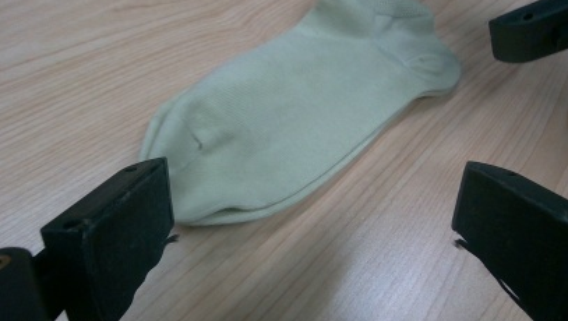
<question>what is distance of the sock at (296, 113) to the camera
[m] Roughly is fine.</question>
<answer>0.15 m.</answer>
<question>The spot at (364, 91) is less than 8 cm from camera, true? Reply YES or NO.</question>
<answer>NO.</answer>
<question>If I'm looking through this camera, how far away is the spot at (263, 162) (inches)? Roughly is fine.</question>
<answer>6 in.</answer>
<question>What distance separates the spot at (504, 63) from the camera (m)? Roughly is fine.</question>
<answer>0.21 m.</answer>
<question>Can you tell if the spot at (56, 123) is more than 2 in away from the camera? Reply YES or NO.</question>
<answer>YES.</answer>
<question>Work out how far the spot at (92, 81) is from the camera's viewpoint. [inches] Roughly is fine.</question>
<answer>6 in.</answer>
